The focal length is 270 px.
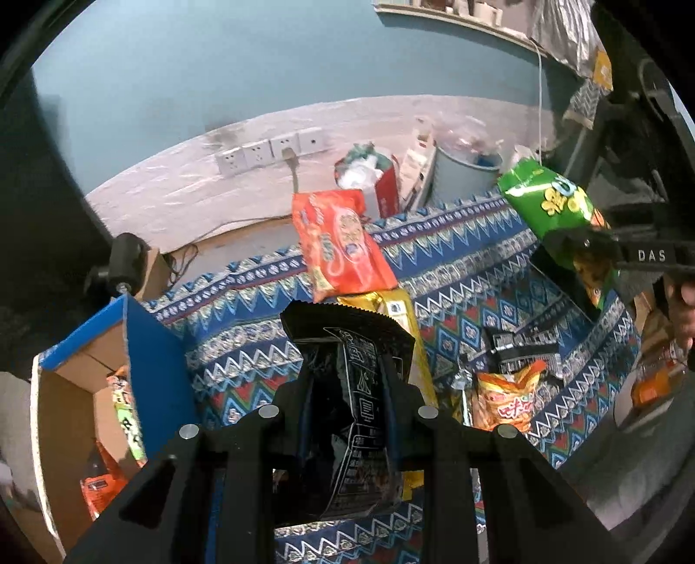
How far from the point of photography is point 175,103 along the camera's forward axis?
1.539 ft

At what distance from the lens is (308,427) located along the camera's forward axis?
0.075 meters

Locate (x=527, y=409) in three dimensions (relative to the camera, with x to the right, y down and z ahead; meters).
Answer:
(0.163, 0.105, 0.181)

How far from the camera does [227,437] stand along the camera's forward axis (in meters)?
0.067

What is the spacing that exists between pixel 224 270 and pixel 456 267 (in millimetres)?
314

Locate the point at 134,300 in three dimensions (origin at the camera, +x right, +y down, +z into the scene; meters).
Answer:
(-0.218, 0.009, 0.210)

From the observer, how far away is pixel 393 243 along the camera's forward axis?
0.354 meters

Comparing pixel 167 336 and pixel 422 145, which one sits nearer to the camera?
pixel 167 336

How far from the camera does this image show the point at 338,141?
741 mm

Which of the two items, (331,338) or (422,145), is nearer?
(331,338)

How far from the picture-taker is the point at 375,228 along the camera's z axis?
361mm

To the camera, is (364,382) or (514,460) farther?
(364,382)

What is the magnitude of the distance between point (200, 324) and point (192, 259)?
27.84 inches

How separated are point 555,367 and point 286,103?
824 millimetres

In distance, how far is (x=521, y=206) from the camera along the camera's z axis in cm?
16.4

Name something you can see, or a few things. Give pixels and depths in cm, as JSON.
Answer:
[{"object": "patterned table", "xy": [243, 346], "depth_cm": 26.8}, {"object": "blue cardboard box", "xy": [148, 360], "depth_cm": 19.1}, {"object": "black snack packet", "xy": [352, 355], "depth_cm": 10.2}, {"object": "orange chip bag", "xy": [506, 399], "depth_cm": 18.8}, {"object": "orange-red bag", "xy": [338, 247], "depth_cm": 31.4}]

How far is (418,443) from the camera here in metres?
0.068

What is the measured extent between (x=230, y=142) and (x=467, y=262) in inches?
27.66
